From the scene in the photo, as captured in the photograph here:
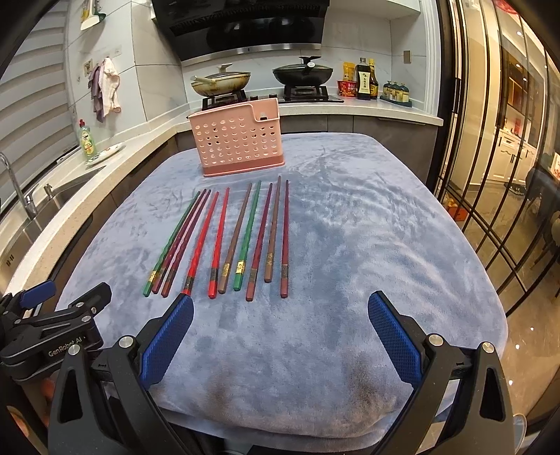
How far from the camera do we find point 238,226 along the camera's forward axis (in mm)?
298

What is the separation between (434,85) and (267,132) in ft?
3.439

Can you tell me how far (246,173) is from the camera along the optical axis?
1.429 ft

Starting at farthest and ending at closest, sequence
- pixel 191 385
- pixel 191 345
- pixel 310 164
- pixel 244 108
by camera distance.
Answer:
pixel 310 164
pixel 244 108
pixel 191 345
pixel 191 385

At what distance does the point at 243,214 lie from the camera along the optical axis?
1.063 ft

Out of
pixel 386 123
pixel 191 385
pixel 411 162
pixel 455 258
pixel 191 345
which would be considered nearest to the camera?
pixel 191 385

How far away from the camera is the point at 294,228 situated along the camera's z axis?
288 millimetres

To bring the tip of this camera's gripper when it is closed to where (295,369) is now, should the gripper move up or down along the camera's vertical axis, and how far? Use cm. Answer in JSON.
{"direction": "down", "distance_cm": 7.6}

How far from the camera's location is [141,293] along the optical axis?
0.744ft

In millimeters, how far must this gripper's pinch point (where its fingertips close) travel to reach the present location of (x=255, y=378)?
90

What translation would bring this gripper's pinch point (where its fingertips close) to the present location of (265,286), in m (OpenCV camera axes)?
(-0.018, 0.018, 0.097)

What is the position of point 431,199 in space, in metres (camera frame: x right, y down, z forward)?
(0.267, -0.063, 0.315)

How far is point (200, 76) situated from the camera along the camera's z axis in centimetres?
106.5

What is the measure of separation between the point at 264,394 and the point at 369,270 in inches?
6.51

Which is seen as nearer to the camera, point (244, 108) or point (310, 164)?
point (244, 108)

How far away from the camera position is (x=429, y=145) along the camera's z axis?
34.72 inches

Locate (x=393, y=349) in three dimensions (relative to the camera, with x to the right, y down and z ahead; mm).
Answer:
(50, 51, 78)

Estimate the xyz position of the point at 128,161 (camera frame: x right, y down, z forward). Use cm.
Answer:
(-44.9, -21.4, 49.2)

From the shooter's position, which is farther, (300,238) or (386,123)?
(386,123)

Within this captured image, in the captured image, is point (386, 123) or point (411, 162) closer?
point (386, 123)

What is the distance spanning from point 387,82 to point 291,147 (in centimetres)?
126.6

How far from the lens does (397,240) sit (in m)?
0.252

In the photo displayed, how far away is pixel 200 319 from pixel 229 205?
20.3 cm

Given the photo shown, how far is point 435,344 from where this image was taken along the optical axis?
61mm

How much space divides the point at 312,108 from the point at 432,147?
0.701 m

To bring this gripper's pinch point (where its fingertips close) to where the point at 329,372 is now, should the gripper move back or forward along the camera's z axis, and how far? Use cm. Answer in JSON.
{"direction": "forward", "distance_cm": 2.2}
